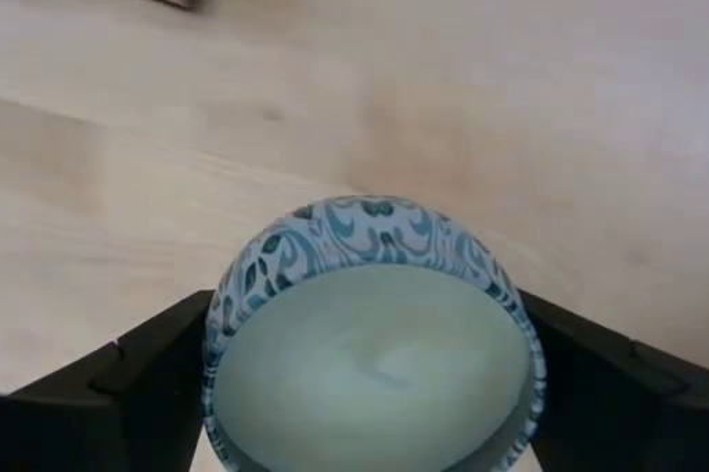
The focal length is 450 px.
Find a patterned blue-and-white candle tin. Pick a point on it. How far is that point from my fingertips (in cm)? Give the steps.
Where the fingertips would meet: pixel (353, 302), depth ≈ 10.9 cm
Patterned blue-and-white candle tin: pixel (373, 348), depth ≈ 7.6 cm
Forward = object depth - fingertip depth = 7.6 - 10.9 = -3.3 cm
Right of the fingertips ≈ 0.0 cm
Down from the fingertips ≈ 0.2 cm
Total distance = √(forward² + right² + down²) = √((-3.3)² + 0.0² + 0.2²) = 3.3 cm
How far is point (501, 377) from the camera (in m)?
0.08
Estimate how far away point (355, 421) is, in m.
0.08
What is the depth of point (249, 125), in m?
0.18
